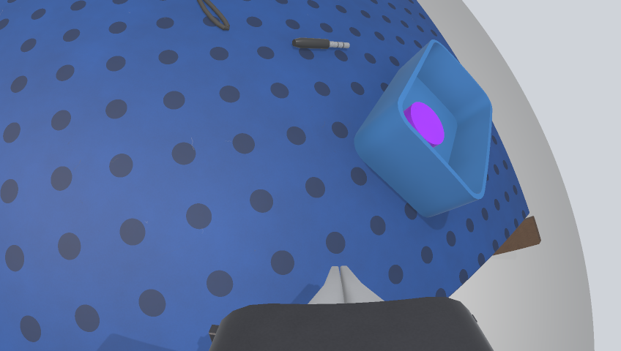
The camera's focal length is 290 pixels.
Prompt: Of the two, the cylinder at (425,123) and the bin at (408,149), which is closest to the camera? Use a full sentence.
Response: Of the cylinder at (425,123) and the bin at (408,149), the one in front from the camera's view is the bin.

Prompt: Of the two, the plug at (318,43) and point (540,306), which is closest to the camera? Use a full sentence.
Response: Of the plug at (318,43) and point (540,306), the one in front from the camera's view is the plug at (318,43).

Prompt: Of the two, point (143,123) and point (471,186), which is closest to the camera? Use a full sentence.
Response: Of point (143,123) and point (471,186), the one in front from the camera's view is point (143,123).

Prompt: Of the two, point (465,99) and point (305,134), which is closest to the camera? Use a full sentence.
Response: Of point (465,99) and point (305,134), the one in front from the camera's view is point (305,134).

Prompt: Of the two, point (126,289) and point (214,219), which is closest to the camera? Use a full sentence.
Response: Of point (126,289) and point (214,219), the one in front from the camera's view is point (126,289).

